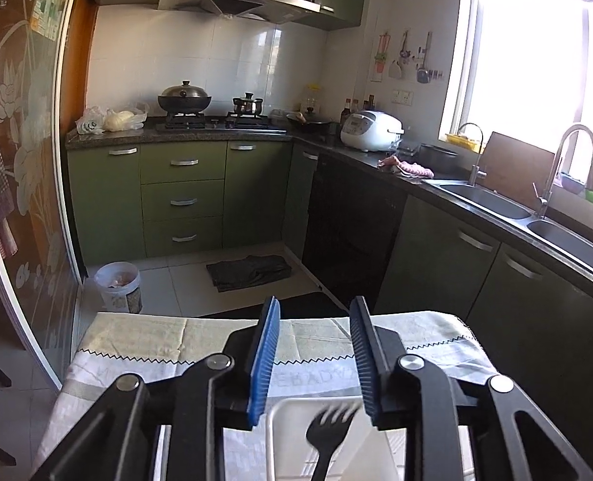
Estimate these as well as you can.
(1) Can you tell how far the cloth-covered desk at pixel (131,343) is from the camera? Answer in a sentence.
Solution: The cloth-covered desk at pixel (131,343) sits 0.34 m from the camera.
(2) Find which of pixel (343,307) and the black plastic fork at pixel (325,445) lies farther from the camera. Answer in a sentence.
Solution: Of the two, pixel (343,307) and the black plastic fork at pixel (325,445), the farther is pixel (343,307).
(3) Tell me if pixel (375,10) is nearer to the camera than 0.77 m.
Solution: No
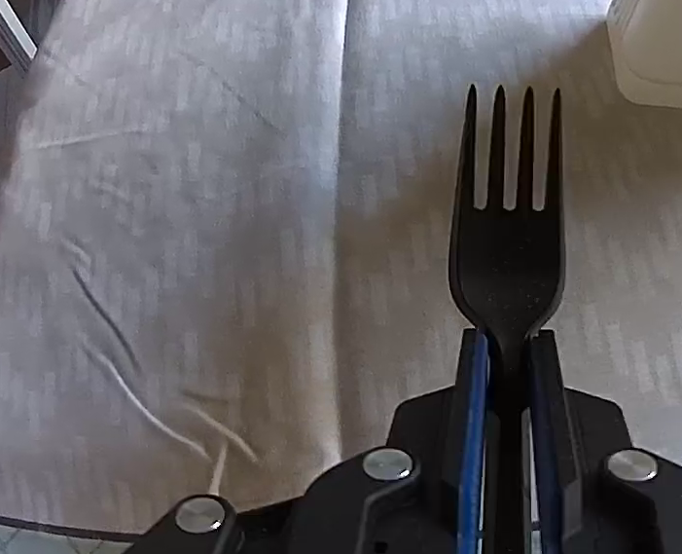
(4) Can you tell how far the black plastic fork at pixel (507,237) is from the camera? Answer in a sentence.
Solution: The black plastic fork at pixel (507,237) sits 0.13 m from the camera.
(5) Find which of the pale patterned tablecloth at pixel (217,110) and pixel (447,544) lies farther from the camera. Answer in a sentence.
Solution: Of the two, the pale patterned tablecloth at pixel (217,110) and pixel (447,544), the farther is the pale patterned tablecloth at pixel (217,110).
(6) Tell me if pixel (393,490) is nearer to the camera than 0.03 m.
Solution: No
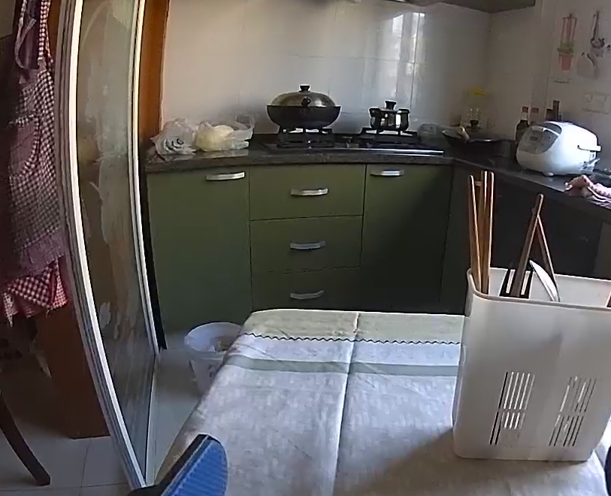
(7) Can you tell how far pixel (92,334) is from the camera? Answer in a sentence.
Solution: Pixel (92,334) sits 0.88 m from the camera.
(8) Find which of pixel (164,319) and pixel (134,205) lies farther from the camera. Answer in a sentence.
Solution: Of the two, pixel (164,319) and pixel (134,205), the farther is pixel (164,319).
(9) Tell me if pixel (116,34) is nearer to the camera than 3 m.
Solution: Yes
